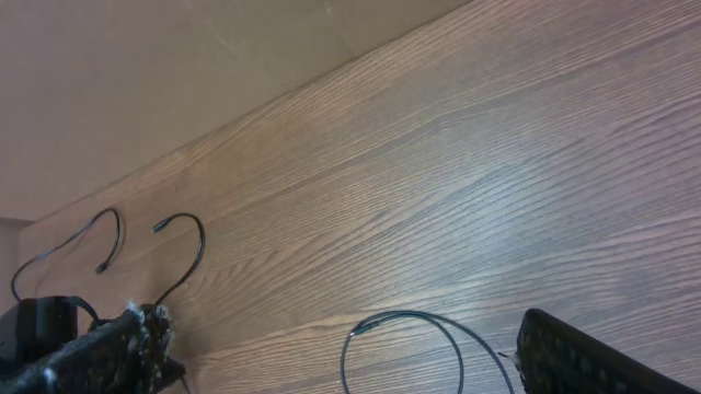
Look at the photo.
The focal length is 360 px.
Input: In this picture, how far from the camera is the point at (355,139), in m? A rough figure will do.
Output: 0.55
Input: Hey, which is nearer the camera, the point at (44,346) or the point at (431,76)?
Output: point at (44,346)
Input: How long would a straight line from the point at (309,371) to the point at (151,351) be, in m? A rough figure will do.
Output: 0.46
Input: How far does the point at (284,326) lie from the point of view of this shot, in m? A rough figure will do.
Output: 0.53
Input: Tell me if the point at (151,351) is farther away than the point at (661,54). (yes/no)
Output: No
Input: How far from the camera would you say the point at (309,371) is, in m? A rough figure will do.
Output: 0.50
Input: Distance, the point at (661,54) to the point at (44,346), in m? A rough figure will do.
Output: 0.79
